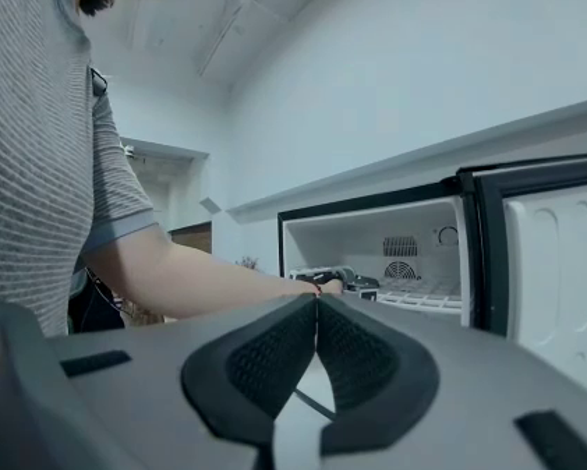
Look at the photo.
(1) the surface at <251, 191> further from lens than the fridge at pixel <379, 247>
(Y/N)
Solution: Y.
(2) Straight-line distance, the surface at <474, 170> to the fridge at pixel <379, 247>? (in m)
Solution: ~0.383 meters
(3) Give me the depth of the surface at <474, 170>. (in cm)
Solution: Looks like 16.3 centimeters.
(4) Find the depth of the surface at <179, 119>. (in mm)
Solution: 1949 millimeters from the camera.
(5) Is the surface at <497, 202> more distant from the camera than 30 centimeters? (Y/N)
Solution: N.
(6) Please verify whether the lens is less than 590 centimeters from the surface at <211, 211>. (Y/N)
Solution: Y.
